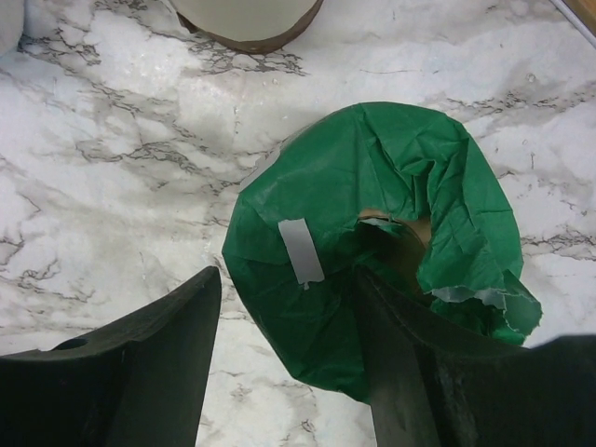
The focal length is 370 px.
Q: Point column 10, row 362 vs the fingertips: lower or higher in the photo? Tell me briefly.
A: In the photo, point column 10, row 362 appears lower than the fingertips.
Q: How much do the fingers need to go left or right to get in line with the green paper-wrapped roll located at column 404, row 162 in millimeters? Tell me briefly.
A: Should be 39 mm right.
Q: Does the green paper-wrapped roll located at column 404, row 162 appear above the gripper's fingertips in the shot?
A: Yes.
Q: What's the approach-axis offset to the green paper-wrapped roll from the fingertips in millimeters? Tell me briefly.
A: Around 9 mm to go.
